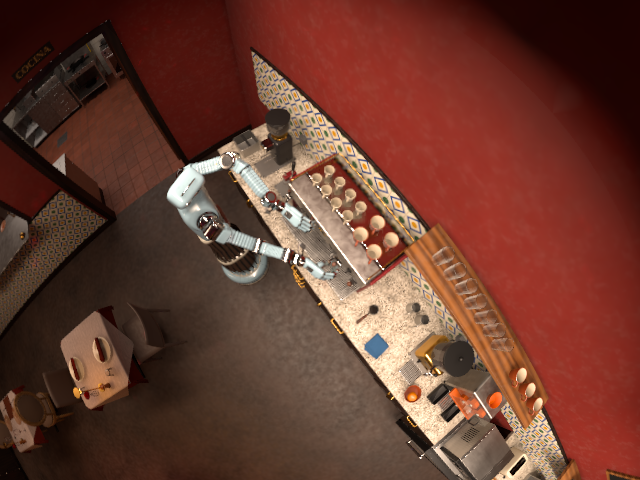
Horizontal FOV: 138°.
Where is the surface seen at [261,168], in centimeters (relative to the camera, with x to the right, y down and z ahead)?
(-47.4, -57.9, 207.1)

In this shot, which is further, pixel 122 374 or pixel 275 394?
pixel 275 394

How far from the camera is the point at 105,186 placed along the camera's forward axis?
2.94 meters

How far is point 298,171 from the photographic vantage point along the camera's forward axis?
208.8 centimetres

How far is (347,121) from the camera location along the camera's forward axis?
4.559 feet

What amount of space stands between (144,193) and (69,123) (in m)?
3.33

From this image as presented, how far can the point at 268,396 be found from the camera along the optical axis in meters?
2.34

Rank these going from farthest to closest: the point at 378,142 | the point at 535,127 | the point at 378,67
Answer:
the point at 378,142, the point at 378,67, the point at 535,127

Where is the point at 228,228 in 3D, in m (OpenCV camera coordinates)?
(-0.475, -0.060, 1.329)

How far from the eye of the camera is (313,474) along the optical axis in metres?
2.08

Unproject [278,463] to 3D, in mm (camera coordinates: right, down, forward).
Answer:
(-439, 2365, 2101)

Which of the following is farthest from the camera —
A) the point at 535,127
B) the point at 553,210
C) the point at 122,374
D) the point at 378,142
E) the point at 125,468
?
the point at 125,468

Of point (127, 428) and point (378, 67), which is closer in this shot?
point (378, 67)

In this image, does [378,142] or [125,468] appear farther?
[125,468]

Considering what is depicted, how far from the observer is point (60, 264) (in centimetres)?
244.3

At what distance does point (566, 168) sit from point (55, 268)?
484.3 centimetres

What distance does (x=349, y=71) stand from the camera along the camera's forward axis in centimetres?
109.1

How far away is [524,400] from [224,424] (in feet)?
8.76

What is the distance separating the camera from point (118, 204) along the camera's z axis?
2.87 meters

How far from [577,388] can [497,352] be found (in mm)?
539

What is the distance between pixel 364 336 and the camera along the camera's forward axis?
68.24 inches

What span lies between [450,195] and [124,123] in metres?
4.75

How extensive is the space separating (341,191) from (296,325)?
1.59 m
